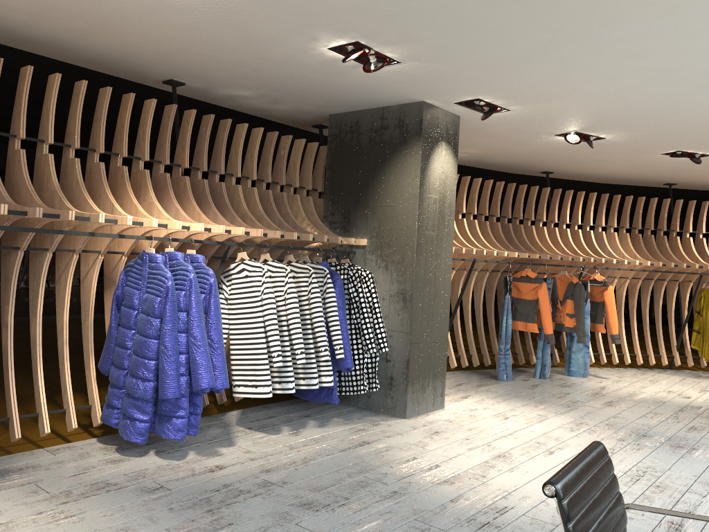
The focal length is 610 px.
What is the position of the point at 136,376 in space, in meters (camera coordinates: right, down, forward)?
(-1.42, 0.79, 4.00)

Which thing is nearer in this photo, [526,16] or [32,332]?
[526,16]

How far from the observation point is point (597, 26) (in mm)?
3534

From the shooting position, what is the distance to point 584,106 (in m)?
5.25

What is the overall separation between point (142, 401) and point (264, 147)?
272 centimetres

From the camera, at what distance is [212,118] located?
5.15 meters

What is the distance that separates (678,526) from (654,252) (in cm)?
633

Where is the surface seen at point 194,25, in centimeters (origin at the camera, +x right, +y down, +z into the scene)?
(-101, -145, 388)

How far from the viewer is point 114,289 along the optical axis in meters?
4.60

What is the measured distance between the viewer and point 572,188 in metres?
11.4

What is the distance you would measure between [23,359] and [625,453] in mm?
6395

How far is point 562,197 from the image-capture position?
1282 cm

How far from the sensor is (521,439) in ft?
16.1

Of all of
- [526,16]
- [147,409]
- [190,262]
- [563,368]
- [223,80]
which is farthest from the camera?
[563,368]

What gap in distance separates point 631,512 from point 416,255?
101 inches

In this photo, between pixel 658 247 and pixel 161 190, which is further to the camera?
pixel 658 247

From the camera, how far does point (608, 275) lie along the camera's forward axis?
899cm

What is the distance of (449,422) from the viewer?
532 centimetres

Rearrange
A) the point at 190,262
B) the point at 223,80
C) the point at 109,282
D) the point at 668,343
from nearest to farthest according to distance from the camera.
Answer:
the point at 190,262, the point at 109,282, the point at 223,80, the point at 668,343

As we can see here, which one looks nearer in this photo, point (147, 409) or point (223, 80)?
point (147, 409)

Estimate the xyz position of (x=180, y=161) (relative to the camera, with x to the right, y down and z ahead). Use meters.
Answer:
(-1.44, -0.77, 5.07)

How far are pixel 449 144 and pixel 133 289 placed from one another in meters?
3.12

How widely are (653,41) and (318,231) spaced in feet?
10.5
